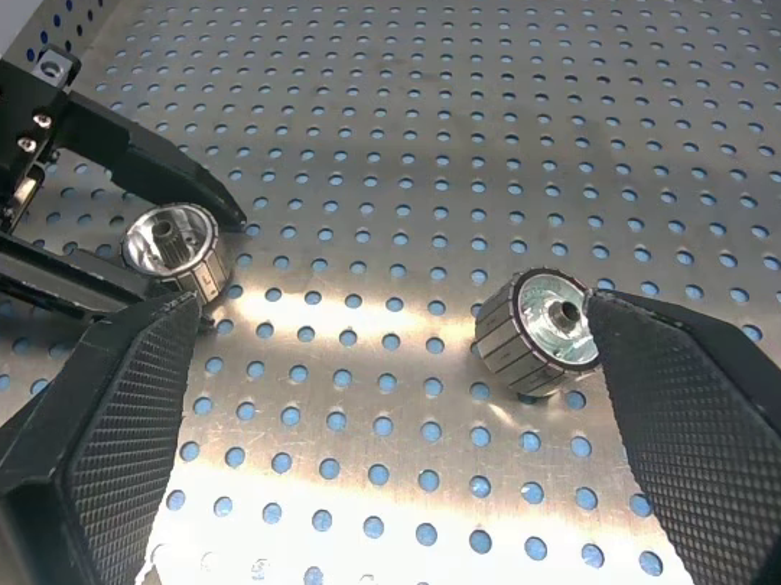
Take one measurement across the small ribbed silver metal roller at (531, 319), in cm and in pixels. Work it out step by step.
Actual size: about 3.4 cm
Edge pixels: (510, 282), (566, 379)
Size in the image = sqrt((566 - 510)^2 + (379 - 282)^2) = 112 px
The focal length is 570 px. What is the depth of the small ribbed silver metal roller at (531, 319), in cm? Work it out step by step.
Depth = focal length * actual size / size in the image = 570 * 3.4 / 112 = 17.3 cm
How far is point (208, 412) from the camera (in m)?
0.198
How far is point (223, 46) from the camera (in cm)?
33.4
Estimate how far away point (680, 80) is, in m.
0.291
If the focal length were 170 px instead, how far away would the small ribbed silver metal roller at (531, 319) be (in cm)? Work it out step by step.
Depth = focal length * actual size / size in the image = 170 * 3.4 / 112 = 5.2 cm
